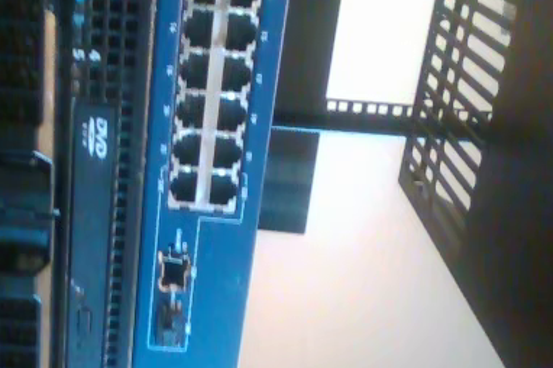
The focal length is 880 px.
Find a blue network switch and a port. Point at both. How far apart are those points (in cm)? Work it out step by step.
Blue network switch: pixel (220, 18), depth: about 29.7 cm
Port: pixel (175, 262), depth: about 33.8 cm
Difference in the image plane: about 8.2 cm
Depth difference = 33.8 - 29.7 = 4.1 cm
Distance = sqrt(difference in the image plane^2 + depth difference^2) = sqrt(8.2^2 + 4.1^2) = 9.2 cm
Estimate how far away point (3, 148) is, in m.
0.303
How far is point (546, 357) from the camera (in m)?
0.421
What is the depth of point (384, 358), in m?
3.192
